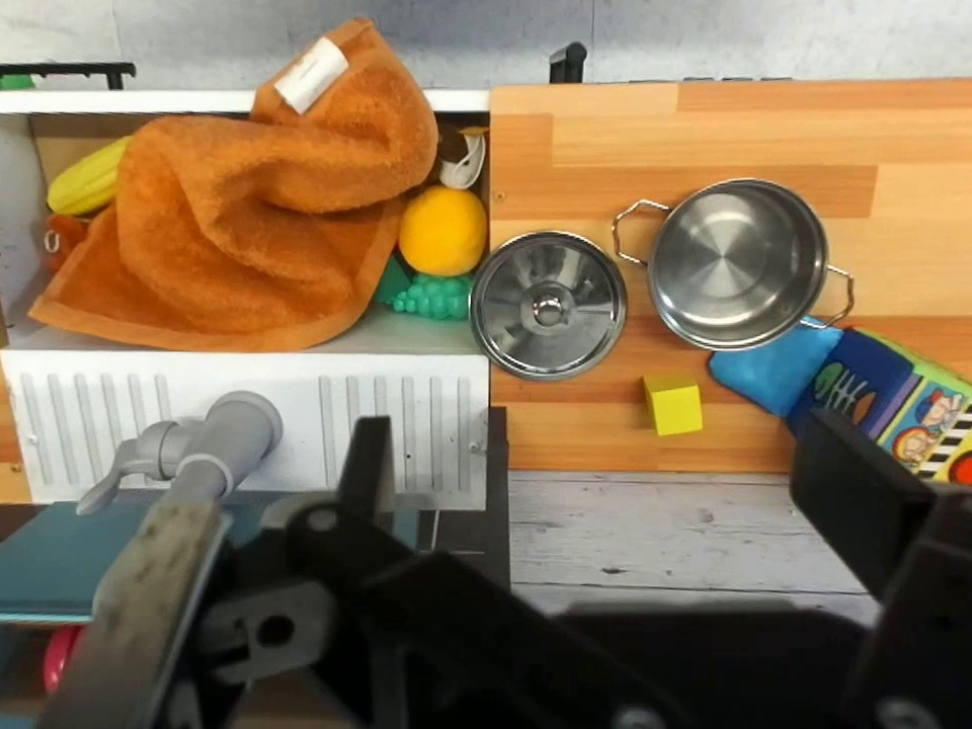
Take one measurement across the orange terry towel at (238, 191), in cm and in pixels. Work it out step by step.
True size ≈ 17.1 cm
Edge pixels: (136, 131), (380, 275)
Apparent size = sqrt((380 - 136)^2 + (275 - 131)^2) = 283 px
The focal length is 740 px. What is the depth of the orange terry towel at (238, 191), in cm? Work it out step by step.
Distance from the camera = focal length * true size / apparent size = 740 * 17.1 / 283 = 44.7 cm
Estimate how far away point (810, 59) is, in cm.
95.4
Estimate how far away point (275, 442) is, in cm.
48.2
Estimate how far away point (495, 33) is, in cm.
96.6
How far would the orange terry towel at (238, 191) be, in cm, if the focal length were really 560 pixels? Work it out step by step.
Distance from the camera = focal length * true size / apparent size = 560 * 17.1 / 283 = 33.8 cm
